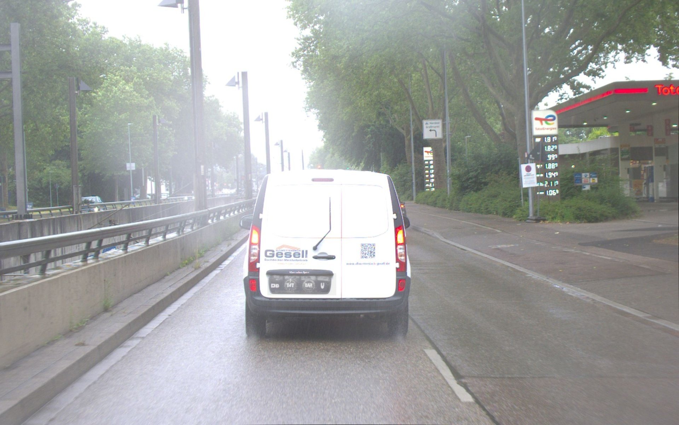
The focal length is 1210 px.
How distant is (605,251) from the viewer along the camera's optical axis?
27.8 meters

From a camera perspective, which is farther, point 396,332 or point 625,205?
point 625,205

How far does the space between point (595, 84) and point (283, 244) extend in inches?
1665

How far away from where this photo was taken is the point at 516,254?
94.6ft

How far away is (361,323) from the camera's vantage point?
12.0 meters

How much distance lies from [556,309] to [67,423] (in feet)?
31.8

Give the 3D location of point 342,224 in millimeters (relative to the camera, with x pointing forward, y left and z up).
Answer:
(11961, -55, -156)

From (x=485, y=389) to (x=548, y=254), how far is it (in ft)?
60.5

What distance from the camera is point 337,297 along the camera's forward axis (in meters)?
11.9

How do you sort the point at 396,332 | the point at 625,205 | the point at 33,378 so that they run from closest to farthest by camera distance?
the point at 33,378 → the point at 396,332 → the point at 625,205

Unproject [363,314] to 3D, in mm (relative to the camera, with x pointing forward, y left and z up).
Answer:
(11936, -256, -1039)

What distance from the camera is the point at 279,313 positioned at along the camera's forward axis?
11976mm

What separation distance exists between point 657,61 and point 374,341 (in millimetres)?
57065

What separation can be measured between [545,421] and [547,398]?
881mm

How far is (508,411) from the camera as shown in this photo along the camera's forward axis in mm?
8792

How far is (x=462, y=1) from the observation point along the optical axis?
5655 centimetres

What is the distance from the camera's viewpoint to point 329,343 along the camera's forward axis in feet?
39.7

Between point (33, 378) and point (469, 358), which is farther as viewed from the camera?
point (469, 358)

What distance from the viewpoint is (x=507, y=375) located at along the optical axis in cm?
1062

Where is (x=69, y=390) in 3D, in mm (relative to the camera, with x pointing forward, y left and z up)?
(9256, 2049, -1385)

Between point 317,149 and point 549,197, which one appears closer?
point 317,149

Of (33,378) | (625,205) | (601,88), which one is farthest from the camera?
(601,88)

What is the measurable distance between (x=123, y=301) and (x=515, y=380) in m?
5.89
